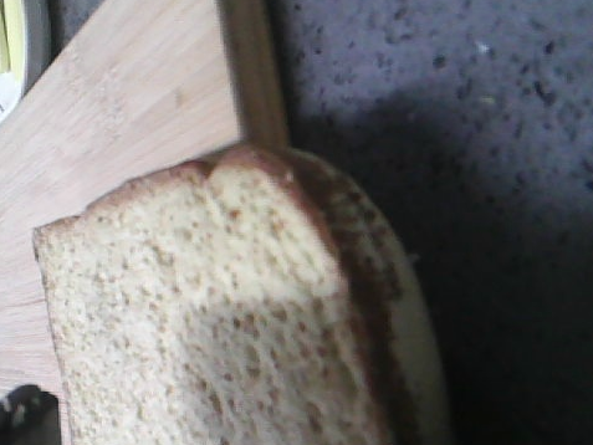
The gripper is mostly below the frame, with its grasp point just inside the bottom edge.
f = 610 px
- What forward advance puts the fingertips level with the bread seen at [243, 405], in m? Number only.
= 0.008
